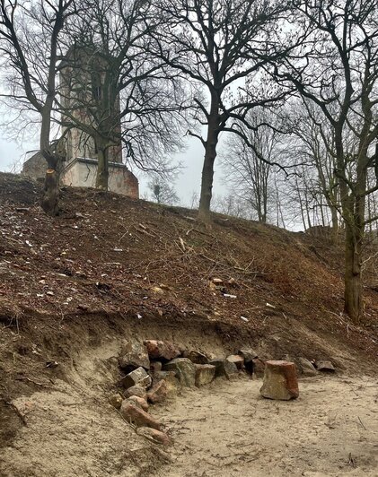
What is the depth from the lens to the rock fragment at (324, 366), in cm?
723.8
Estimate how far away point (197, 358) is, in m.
6.309
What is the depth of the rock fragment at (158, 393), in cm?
503.1
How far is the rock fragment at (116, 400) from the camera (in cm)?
444.1
